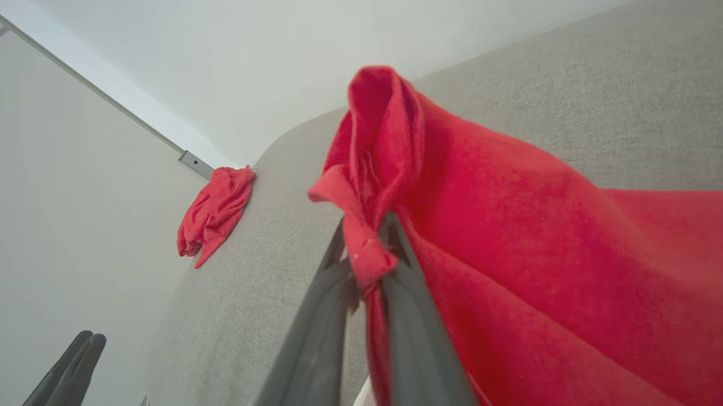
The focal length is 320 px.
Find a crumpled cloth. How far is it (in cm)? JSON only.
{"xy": [219, 207], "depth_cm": 47.4}
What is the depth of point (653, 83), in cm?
19.7
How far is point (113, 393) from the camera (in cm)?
85.3
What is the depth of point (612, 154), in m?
0.186
